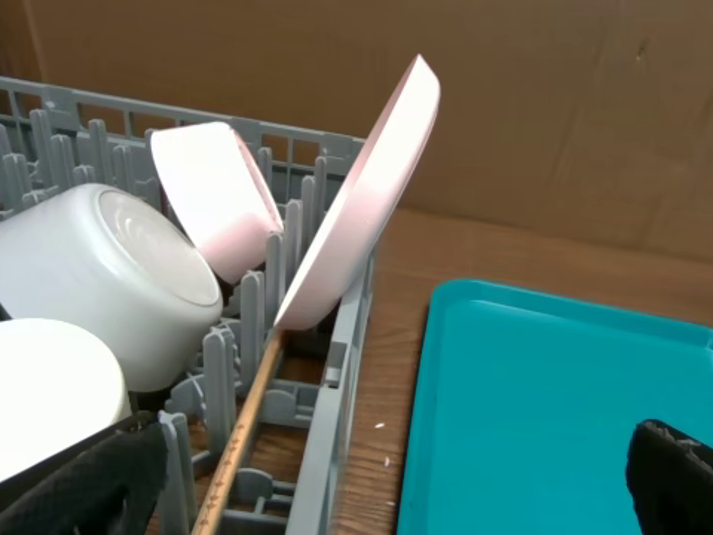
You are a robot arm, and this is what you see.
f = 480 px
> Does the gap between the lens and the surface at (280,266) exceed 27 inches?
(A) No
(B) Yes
(A)
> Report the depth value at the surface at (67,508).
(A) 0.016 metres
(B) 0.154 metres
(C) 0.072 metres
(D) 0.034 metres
(C)
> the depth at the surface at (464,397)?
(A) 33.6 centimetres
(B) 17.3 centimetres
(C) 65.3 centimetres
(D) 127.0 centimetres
(A)
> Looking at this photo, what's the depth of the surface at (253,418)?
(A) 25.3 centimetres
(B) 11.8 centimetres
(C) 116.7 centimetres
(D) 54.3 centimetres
(A)
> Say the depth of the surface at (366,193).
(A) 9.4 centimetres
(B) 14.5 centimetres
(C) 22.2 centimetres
(C)
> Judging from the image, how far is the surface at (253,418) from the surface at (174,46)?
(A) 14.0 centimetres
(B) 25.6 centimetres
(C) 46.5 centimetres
(C)
